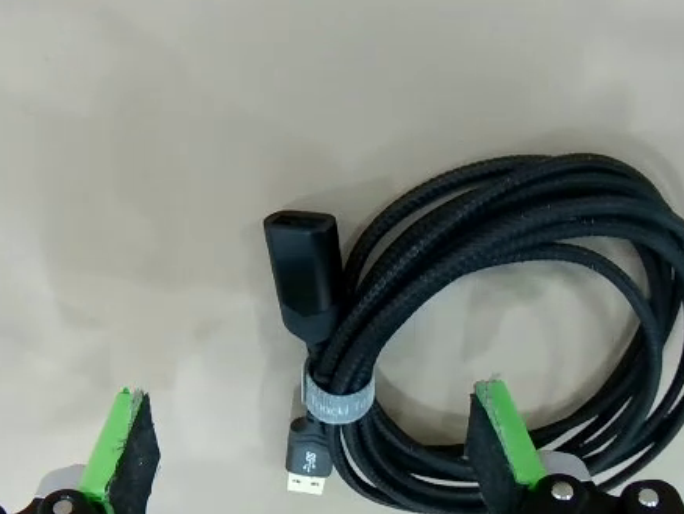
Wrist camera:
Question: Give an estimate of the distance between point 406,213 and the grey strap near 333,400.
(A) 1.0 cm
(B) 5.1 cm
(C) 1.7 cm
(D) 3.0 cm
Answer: (B) 5.1 cm

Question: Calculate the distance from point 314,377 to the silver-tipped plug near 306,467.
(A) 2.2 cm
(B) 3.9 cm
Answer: (B) 3.9 cm

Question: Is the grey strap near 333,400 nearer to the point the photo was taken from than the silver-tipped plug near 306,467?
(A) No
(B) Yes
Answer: (B) Yes

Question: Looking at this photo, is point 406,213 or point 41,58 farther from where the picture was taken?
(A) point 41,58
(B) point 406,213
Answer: (B) point 406,213

